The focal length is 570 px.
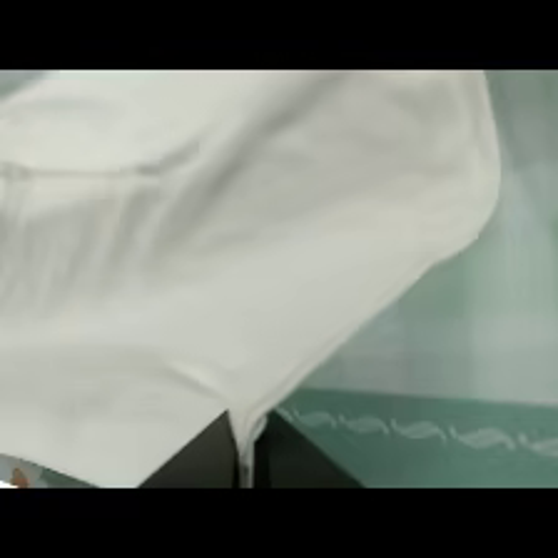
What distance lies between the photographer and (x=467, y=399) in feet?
1.027

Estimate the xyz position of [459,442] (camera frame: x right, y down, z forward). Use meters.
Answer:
(0.122, 0.074, 0.320)

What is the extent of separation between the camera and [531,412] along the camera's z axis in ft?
0.962

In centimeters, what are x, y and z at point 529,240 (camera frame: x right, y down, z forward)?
(13.7, -3.3, 27.4)

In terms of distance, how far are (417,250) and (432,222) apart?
17 millimetres

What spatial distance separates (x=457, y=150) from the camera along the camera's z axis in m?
0.296

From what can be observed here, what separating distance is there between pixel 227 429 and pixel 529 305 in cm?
18.7

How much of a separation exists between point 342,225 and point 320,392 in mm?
109

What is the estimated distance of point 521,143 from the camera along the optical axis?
0.269 m

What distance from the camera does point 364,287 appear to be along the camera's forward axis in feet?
1.111

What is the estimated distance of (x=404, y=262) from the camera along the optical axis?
32.3 centimetres

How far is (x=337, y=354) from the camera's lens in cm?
35.9

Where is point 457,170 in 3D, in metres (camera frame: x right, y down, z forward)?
(0.112, -0.073, 0.298)

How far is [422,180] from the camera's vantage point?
1.024ft

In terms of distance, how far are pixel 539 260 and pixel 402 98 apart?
0.361ft

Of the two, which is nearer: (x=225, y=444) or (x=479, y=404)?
(x=225, y=444)

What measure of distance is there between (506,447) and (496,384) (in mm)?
34

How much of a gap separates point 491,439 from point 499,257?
3.90 inches

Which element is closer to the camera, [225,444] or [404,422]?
[225,444]

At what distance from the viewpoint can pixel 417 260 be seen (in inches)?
12.52
